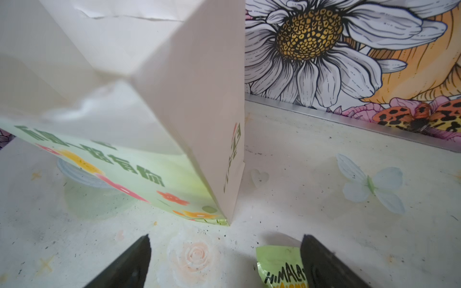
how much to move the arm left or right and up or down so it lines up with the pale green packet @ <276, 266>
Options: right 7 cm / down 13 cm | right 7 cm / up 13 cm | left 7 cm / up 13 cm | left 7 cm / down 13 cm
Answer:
right 7 cm / down 13 cm
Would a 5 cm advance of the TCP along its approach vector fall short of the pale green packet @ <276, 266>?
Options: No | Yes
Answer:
Yes
